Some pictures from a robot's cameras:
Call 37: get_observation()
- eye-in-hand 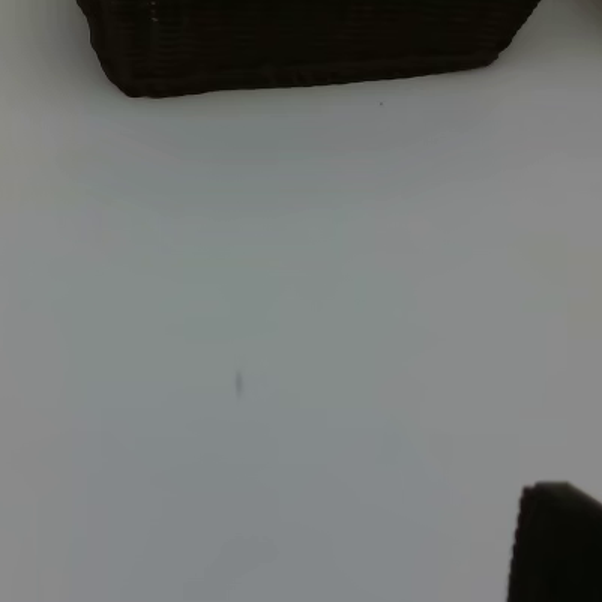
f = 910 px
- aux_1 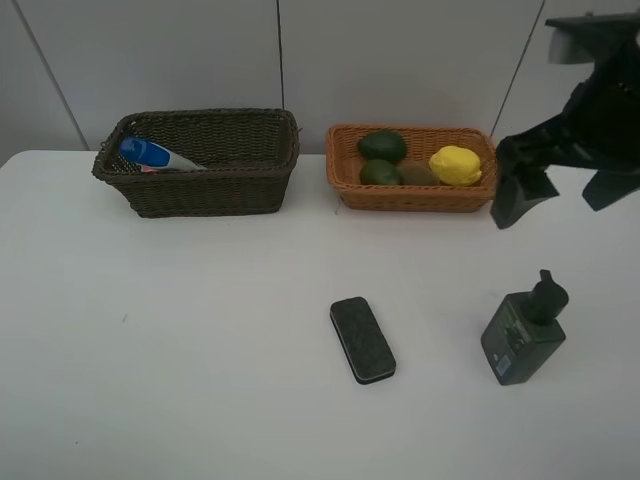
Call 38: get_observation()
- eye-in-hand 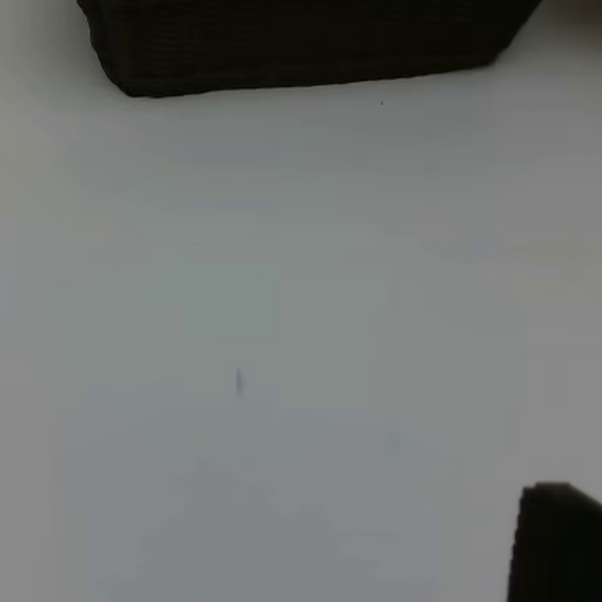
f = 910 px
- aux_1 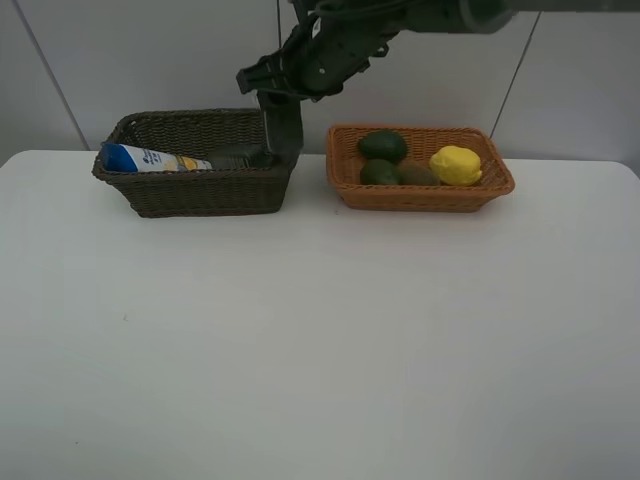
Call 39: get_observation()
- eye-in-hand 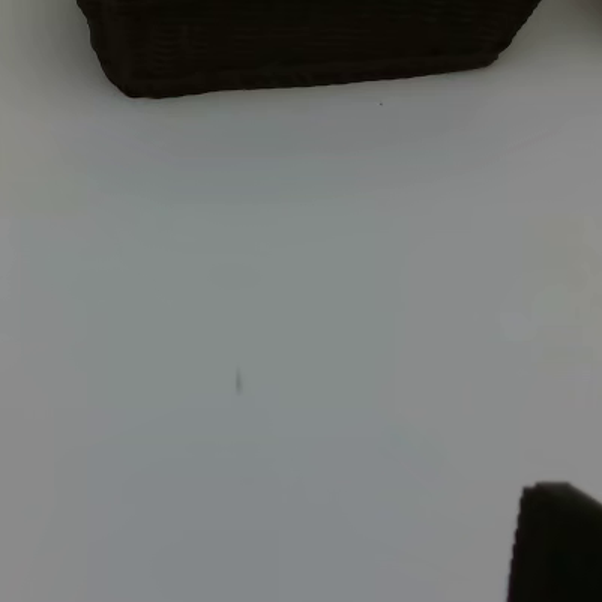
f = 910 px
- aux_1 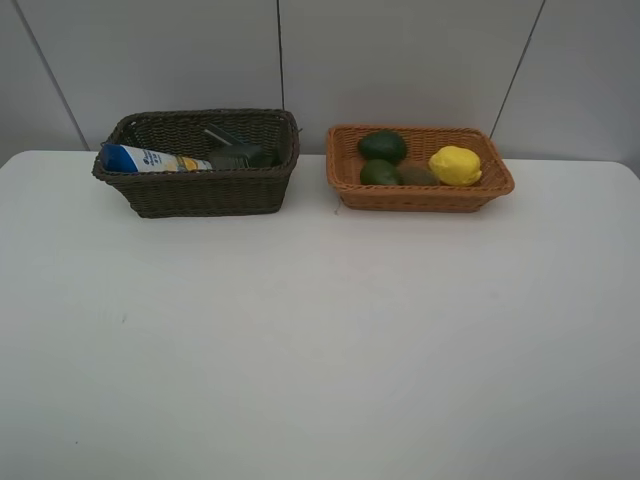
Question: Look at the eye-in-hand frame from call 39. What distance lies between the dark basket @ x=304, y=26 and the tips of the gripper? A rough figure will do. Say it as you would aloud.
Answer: Forty centimetres

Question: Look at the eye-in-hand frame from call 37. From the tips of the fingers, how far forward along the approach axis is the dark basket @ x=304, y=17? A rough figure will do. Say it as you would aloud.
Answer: Thirty-nine centimetres

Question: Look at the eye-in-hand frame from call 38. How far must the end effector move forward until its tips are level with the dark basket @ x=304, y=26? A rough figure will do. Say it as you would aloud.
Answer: Forty centimetres

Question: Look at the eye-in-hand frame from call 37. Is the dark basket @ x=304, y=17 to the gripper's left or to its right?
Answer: Right

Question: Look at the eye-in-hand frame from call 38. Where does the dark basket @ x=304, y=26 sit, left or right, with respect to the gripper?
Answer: Right

